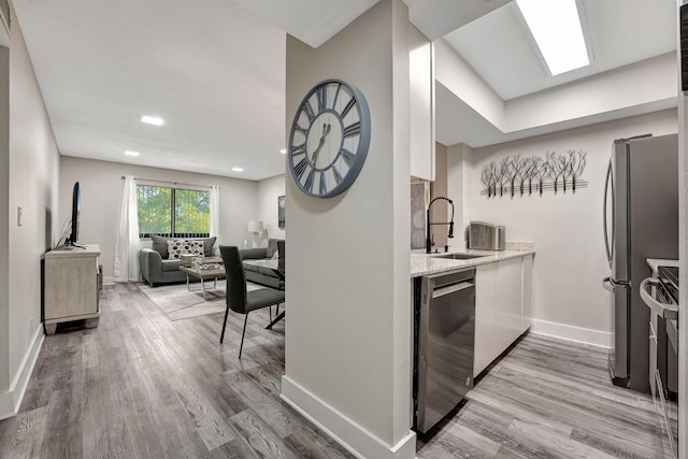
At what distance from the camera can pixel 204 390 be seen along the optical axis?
1.94 meters

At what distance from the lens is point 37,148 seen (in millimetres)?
2670

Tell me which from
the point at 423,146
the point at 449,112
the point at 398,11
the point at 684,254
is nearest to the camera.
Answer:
the point at 684,254

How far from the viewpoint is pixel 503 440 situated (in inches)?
60.2

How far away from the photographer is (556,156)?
10.0 feet

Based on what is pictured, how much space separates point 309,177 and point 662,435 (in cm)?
236

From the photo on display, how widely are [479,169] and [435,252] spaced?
1420mm

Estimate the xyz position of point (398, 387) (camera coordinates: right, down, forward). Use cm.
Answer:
(25, 72, 133)

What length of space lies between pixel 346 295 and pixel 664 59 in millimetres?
3086

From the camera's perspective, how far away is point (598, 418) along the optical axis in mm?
1711

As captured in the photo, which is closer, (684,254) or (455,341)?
(684,254)

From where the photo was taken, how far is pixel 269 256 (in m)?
6.77

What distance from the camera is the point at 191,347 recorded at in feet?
8.61

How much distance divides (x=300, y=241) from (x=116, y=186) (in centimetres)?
599

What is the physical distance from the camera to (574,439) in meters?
1.54

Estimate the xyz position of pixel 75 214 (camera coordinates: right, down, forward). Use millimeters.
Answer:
(-3126, -175, 3393)

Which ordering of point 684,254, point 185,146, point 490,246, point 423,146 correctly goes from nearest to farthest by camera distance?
1. point 684,254
2. point 423,146
3. point 490,246
4. point 185,146

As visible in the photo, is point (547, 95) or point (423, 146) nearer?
point (423, 146)

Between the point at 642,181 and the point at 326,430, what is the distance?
2565mm

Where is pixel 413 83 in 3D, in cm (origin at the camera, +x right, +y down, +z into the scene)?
(36, -76, 152)

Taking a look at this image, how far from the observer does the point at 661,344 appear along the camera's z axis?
159 cm

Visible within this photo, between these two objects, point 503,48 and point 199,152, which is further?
point 199,152

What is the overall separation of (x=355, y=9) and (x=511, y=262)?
7.53 ft
